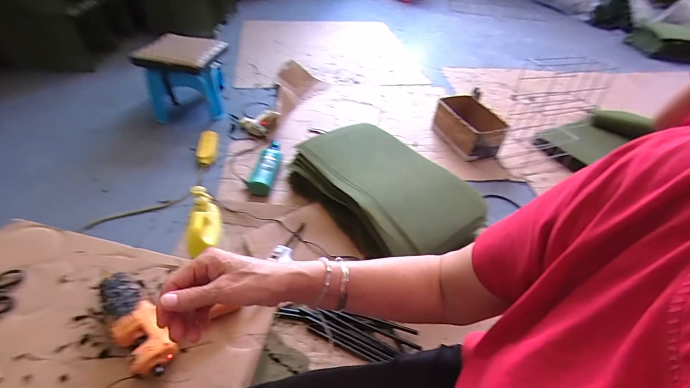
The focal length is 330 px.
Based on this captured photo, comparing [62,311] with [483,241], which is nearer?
[483,241]

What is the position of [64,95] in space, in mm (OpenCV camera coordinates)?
(-1347, -471, 1570)

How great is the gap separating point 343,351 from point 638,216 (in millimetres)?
703

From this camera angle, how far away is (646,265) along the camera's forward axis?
0.190 metres

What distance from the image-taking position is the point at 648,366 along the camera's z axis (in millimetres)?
176

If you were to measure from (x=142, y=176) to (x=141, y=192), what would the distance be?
0.059m

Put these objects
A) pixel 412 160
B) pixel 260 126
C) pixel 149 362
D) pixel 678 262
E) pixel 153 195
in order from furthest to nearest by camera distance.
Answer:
pixel 260 126, pixel 153 195, pixel 412 160, pixel 149 362, pixel 678 262

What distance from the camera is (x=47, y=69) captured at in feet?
5.463

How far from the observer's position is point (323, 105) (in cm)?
157.9

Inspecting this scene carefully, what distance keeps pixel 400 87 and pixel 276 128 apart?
76.4cm

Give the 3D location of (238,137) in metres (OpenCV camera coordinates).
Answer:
(-0.443, -0.236, 1.354)

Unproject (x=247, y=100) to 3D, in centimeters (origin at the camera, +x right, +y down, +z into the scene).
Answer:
(-46.9, -45.1, 156.9)

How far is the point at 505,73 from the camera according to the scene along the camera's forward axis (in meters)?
1.948

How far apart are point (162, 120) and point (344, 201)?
949 mm

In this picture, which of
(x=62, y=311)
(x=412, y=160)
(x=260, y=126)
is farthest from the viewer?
(x=260, y=126)

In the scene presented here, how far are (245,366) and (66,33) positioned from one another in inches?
74.34

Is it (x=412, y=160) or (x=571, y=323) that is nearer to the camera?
(x=571, y=323)

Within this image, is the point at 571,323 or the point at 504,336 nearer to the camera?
the point at 571,323

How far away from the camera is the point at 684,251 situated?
0.581 feet

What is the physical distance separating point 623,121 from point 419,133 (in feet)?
2.936

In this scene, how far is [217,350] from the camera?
442mm

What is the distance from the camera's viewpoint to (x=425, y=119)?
5.212 feet

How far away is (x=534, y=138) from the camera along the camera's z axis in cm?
129.9
